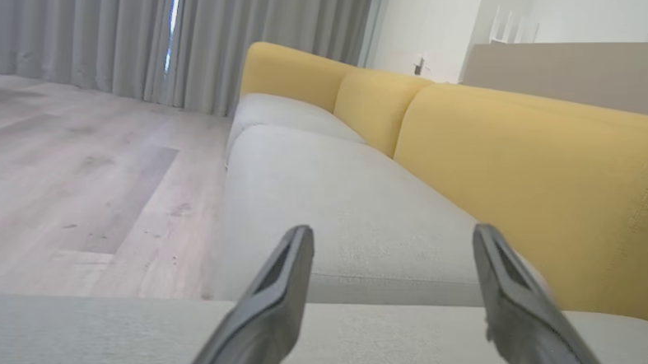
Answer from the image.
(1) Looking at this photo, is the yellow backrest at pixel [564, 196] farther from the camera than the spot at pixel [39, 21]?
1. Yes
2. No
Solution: 2
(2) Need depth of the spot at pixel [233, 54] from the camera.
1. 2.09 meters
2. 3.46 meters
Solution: 2
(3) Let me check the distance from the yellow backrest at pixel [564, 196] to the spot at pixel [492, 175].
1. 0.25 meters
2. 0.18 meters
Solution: 1
